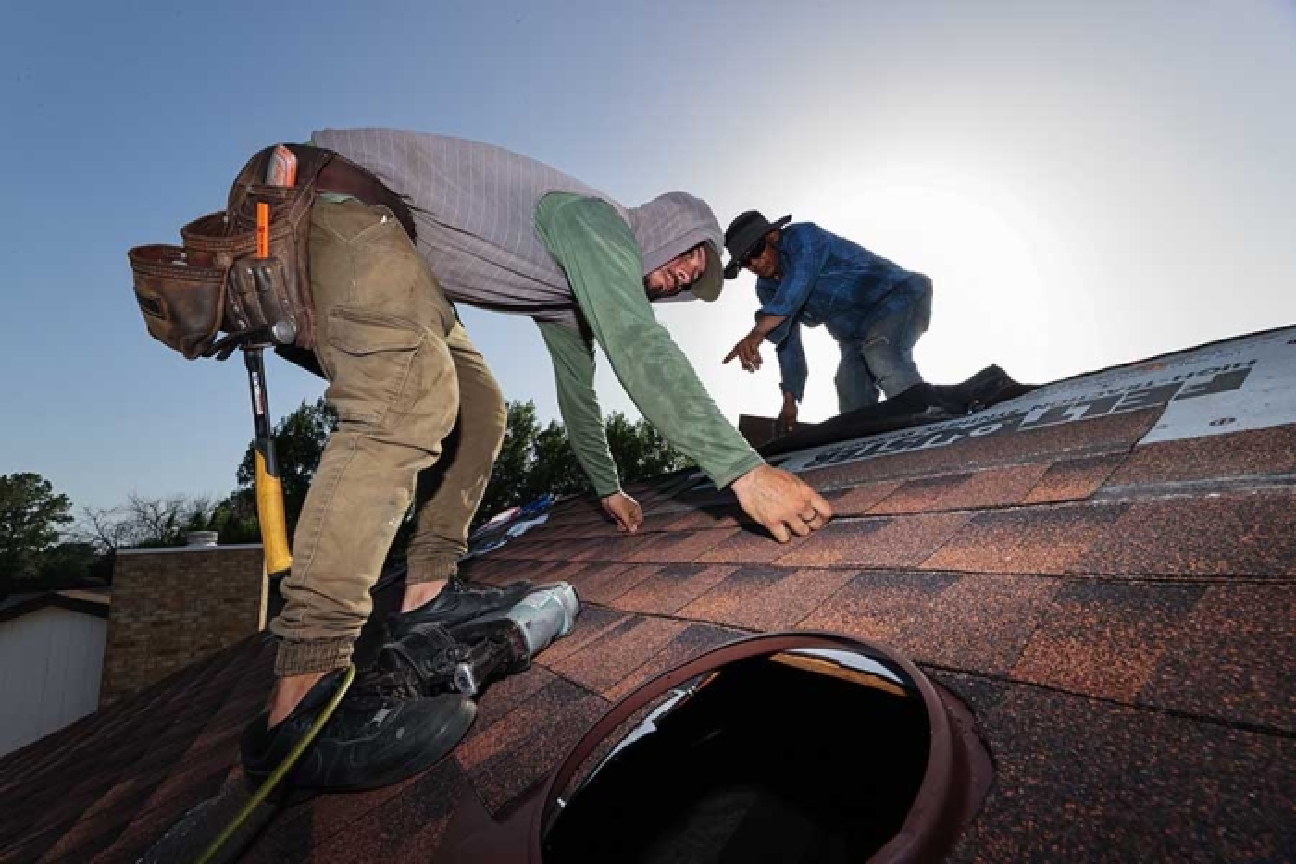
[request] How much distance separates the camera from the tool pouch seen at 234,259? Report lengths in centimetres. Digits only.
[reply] 106.8
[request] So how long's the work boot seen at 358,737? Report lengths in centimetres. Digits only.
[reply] 33.2
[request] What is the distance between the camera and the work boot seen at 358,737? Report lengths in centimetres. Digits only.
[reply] 88.9
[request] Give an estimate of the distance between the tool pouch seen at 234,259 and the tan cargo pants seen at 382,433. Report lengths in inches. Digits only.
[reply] 15.6
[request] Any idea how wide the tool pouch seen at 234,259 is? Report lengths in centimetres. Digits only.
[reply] 27.8
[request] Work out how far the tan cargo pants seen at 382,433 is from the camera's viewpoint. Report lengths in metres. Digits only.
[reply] 1.031
